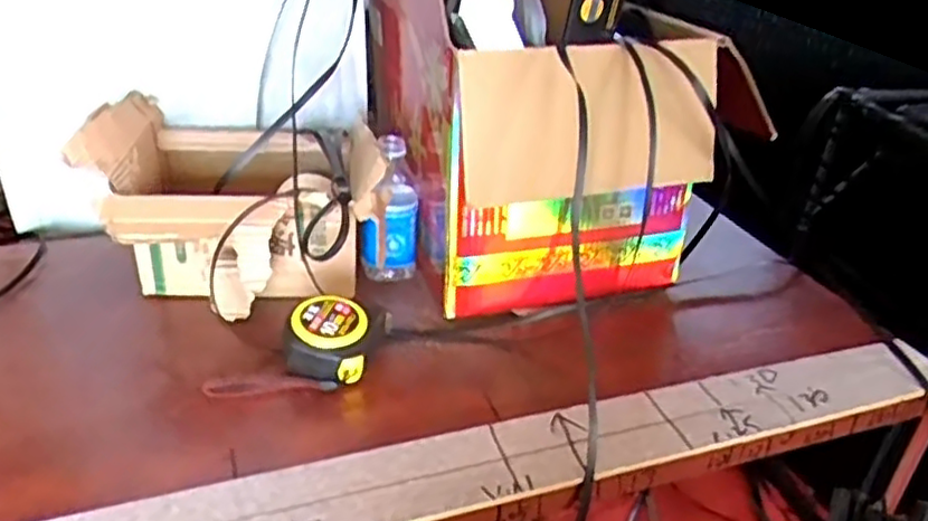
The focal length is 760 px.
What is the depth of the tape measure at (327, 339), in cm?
70.3
